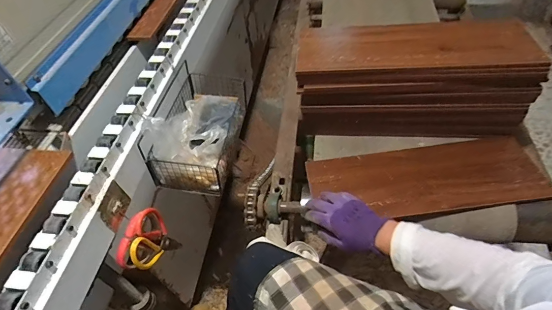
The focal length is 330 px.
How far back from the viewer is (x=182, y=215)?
1.198 metres

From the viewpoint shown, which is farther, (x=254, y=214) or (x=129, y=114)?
(x=254, y=214)

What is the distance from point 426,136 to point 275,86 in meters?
1.432

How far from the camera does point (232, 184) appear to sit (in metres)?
1.607

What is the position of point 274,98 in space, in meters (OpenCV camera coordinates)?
(-0.007, -0.347, 2.036)

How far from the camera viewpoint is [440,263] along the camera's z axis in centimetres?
47.3

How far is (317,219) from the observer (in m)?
0.614

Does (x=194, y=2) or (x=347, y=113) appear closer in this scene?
(x=347, y=113)

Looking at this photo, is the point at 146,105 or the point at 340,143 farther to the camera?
the point at 340,143

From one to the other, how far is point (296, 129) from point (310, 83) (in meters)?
0.270

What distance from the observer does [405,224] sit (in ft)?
1.750

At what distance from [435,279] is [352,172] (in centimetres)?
29.7

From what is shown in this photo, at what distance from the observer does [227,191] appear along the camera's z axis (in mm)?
1489

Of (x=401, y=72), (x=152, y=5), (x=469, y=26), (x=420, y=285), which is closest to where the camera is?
(x=420, y=285)

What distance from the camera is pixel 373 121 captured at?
2.513 ft

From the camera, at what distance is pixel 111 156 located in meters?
0.533

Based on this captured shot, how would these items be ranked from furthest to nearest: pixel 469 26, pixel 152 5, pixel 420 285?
pixel 152 5
pixel 469 26
pixel 420 285

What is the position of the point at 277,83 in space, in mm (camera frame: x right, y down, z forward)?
(12, -467, 2157)

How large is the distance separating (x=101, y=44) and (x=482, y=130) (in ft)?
2.764

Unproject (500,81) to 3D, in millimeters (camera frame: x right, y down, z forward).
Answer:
(462, -151, 672)

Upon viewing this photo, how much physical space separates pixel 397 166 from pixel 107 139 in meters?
0.570

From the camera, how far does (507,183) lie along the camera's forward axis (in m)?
0.682

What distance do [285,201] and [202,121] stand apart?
0.871 feet
